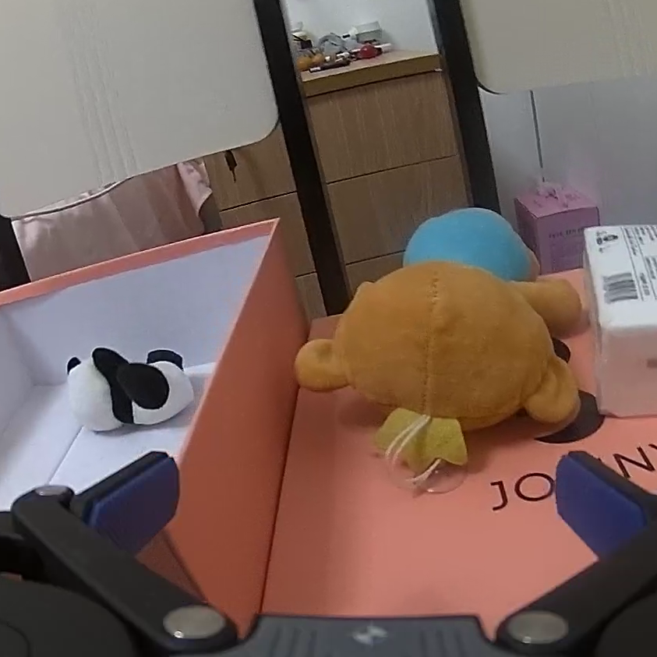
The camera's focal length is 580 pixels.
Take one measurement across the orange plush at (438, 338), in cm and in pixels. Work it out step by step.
True span ~ 8.9 cm
Edge pixels: (410, 265), (473, 430)
Apparent span = sqrt((473 - 410)**2 + (430 - 265)**2) = 177 px
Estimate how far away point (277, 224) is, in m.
0.44
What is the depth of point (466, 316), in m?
0.27
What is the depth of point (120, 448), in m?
0.41
